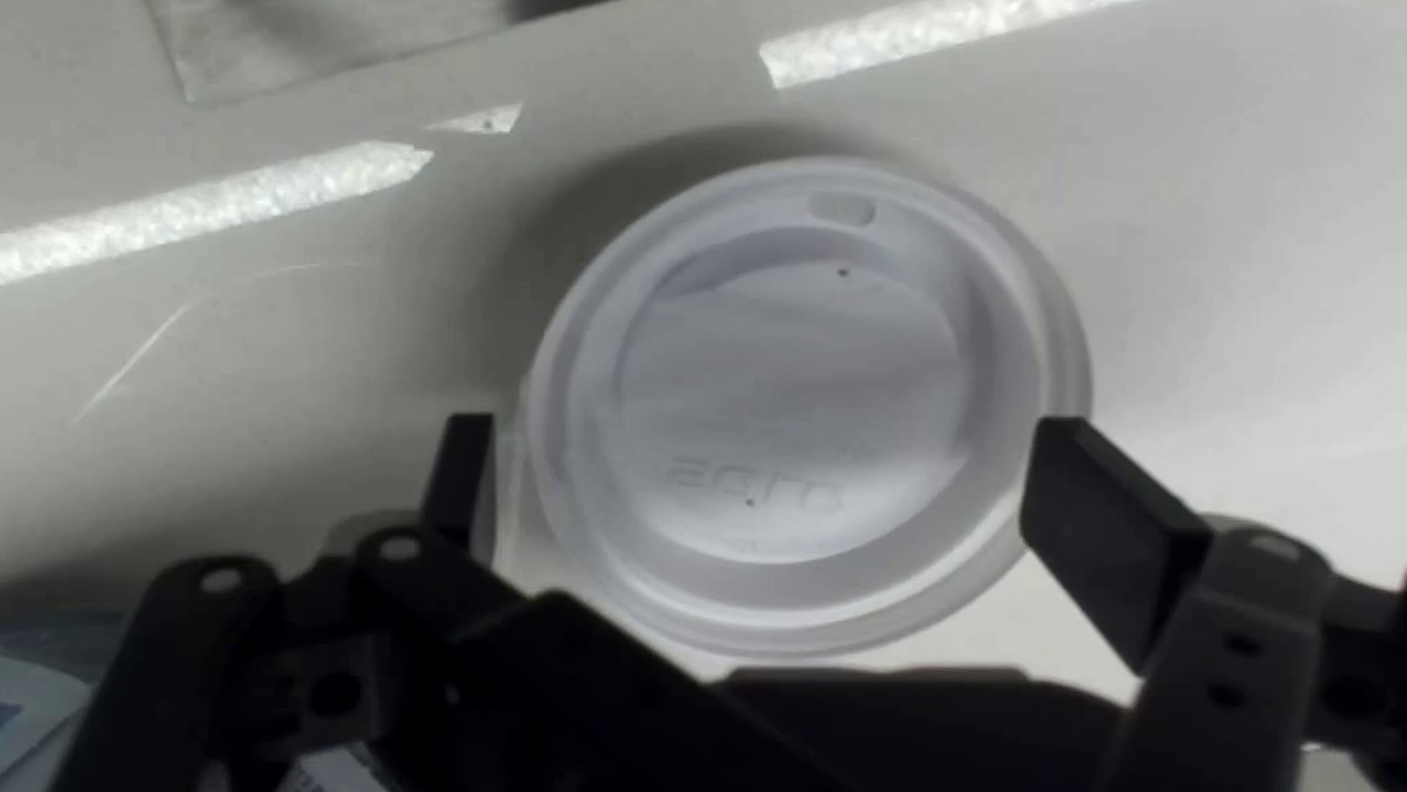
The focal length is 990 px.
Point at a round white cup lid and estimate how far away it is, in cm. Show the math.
Location: (808, 396)
Edge pixels: (679, 641), (909, 178)
Span in pixels = sqrt((909 - 679)^2 + (641 - 178)^2) = 517 px
Actual span ≈ 8.4 cm
Depth = focal length * actual span / span in pixels = 990 * 8.4 / 517 = 16.1 cm
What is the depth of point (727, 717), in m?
0.079
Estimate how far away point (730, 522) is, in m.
0.169
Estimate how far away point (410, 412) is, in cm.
17.9
